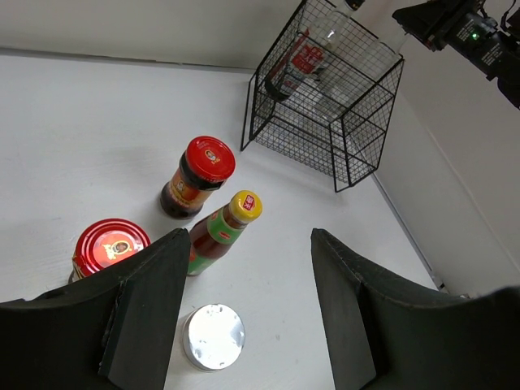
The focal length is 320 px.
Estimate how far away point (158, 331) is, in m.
0.104
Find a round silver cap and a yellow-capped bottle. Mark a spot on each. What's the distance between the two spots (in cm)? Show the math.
Round silver cap: at (214, 336), depth: about 28.5 cm
Yellow-capped bottle: at (214, 235), depth: about 35.8 cm
Offset across the image: about 8.4 cm
Depth offset = 35.8 - 28.5 = 7.3 cm
Distance = sqrt(offset across the image^2 + depth offset^2) = sqrt(8.4^2 + 7.3^2) = 11.1 cm
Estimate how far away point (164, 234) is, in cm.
46.1
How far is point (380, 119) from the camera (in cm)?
79.4
